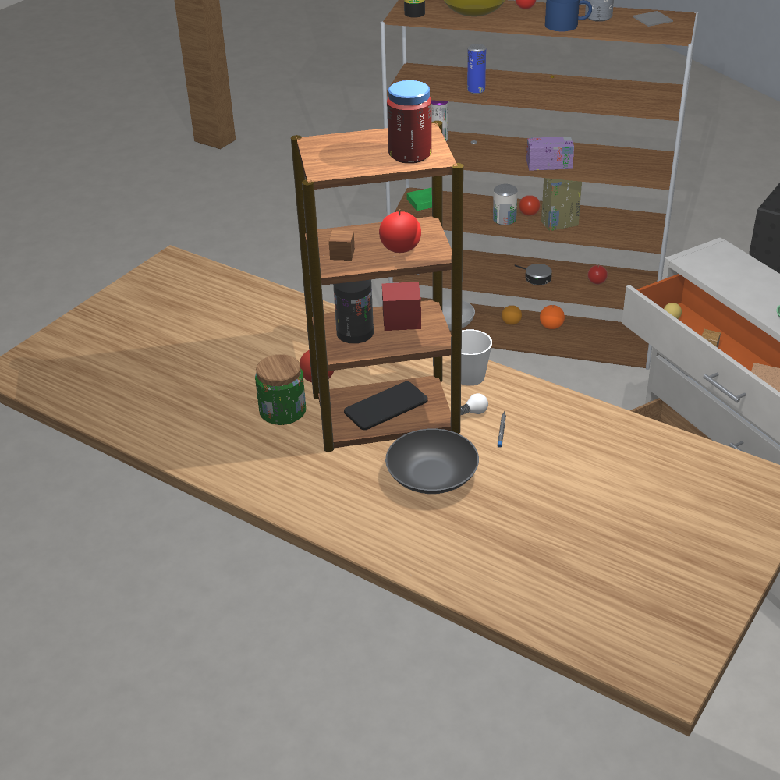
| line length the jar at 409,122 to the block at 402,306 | 0.37 meters |
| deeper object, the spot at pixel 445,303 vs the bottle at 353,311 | the spot at pixel 445,303 |
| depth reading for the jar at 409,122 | 1.78 meters |
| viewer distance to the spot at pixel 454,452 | 2.08 meters |
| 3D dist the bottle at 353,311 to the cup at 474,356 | 0.30 meters |
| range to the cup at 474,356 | 2.20 meters |
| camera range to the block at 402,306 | 2.05 meters |
